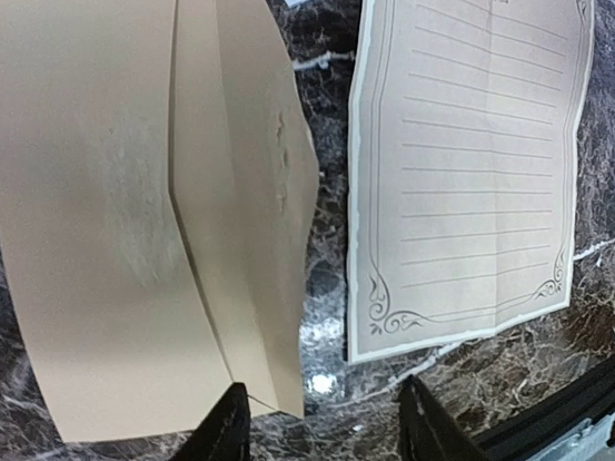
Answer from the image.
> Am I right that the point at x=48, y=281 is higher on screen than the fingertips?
Yes.
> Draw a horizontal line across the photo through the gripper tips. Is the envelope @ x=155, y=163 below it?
No.
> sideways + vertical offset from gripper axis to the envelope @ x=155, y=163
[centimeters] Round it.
Move the gripper 7 cm left and 4 cm up.
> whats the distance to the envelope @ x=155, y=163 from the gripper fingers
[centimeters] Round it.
11 cm in a straight line.
